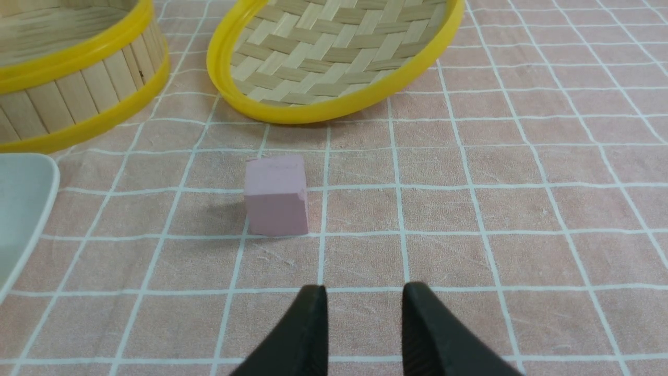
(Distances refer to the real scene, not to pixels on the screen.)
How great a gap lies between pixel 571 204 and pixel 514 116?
0.322ft

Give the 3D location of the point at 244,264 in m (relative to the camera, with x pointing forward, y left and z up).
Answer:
(0.270, 0.057, -0.039)

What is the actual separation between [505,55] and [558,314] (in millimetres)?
276

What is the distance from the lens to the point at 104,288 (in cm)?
26.2

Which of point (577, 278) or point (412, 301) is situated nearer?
point (412, 301)

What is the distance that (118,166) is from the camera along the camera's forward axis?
1.105ft

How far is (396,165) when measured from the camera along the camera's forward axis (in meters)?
0.328

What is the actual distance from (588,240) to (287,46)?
11.60 inches

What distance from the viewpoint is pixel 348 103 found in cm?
33.3

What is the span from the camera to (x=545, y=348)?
22.8cm

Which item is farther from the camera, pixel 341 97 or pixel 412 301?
pixel 341 97

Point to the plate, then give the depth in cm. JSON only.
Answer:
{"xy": [21, 208], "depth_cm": 29.7}

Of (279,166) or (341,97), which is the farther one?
(341,97)

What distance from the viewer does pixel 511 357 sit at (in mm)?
225

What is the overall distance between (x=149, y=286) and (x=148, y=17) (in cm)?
24.0

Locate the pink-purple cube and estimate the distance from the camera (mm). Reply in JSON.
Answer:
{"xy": [275, 196], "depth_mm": 261}

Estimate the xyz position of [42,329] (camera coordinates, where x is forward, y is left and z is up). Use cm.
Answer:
(24.4, 15.5, -6.8)

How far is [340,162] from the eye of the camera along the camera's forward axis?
0.332 metres

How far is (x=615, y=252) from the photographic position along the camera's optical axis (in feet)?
0.882
